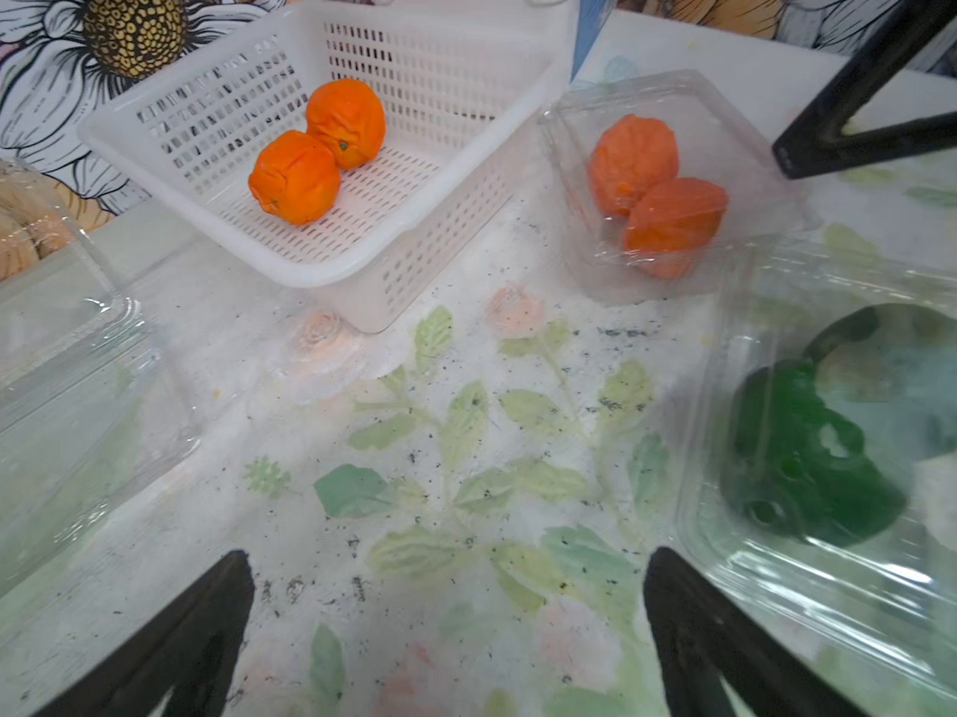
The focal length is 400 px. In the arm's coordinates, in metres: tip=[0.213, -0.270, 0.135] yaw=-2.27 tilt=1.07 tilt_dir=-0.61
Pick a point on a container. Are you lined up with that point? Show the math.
Container: at (858, 506)
Where the gripper would land if lowered vertically: (496, 608)
Gap right in the image ≈ 0.146 m
Gap up in the image ≈ 0.028 m
Image right, in the arm's axes = (cos(yaw), sin(yaw)) = (cos(-2.27), sin(-2.27)) = (-0.644, -0.765)
Image up, in the arm's axes = (-sin(yaw), cos(yaw)) = (0.765, -0.644)
Move = gap right × image right + gap up × image up = 0.146 × (-0.644, -0.765) + 0.028 × (0.765, -0.644) = (-0.073, -0.130) m
Goal = tip + move = (0.213, -0.270) + (-0.073, -0.130) = (0.140, -0.400) m
Length of the move = √((-0.073)² + (-0.130)²) = 0.149 m
Lined up (within 0.02 m)? 0.149 ≥ 0.02, so no
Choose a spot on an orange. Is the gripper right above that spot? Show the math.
Orange: at (296, 180)
Where the gripper would land if lowered vertically: (496, 608)
Gap right in the image ≈ -0.145 m
Gap up in the image ≈ 0.284 m
Image right, in the arm's axes = (cos(yaw), sin(yaw)) = (cos(-2.27), sin(-2.27)) = (-0.644, -0.765)
Image up, in the arm's axes = (-sin(yaw), cos(yaw)) = (0.765, -0.644)
Move = gap right × image right + gap up × image up = -0.145 × (-0.644, -0.765) + 0.284 × (0.765, -0.644) = (0.311, -0.072) m
Goal = tip + move = (0.213, -0.270) + (0.311, -0.072) = (0.524, -0.342) m
Length of the move = √(0.311² + (-0.072)²) = 0.319 m
Lined up (within 0.02 m)? 0.319 ≥ 0.02, so no
